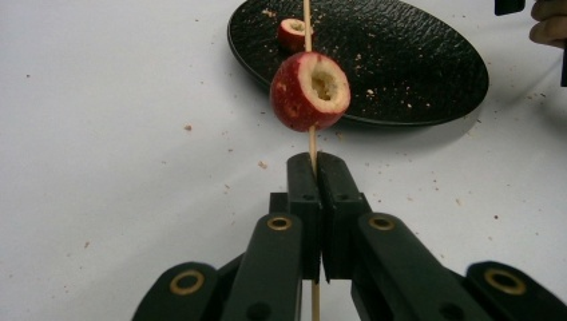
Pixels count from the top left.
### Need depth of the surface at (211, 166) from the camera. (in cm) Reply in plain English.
16.6 cm, roughly.

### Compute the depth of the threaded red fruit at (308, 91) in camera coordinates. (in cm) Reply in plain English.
The depth is 8.6 cm.

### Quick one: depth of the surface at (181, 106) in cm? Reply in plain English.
19.5 cm, roughly.

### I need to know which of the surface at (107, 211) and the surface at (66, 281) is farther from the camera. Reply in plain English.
Probably the surface at (107, 211).

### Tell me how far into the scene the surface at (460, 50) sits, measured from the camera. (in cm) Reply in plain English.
24.9 cm.

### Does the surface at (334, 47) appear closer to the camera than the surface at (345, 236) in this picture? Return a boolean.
false

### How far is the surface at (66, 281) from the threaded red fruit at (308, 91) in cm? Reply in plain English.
Estimated: 12.6 cm.

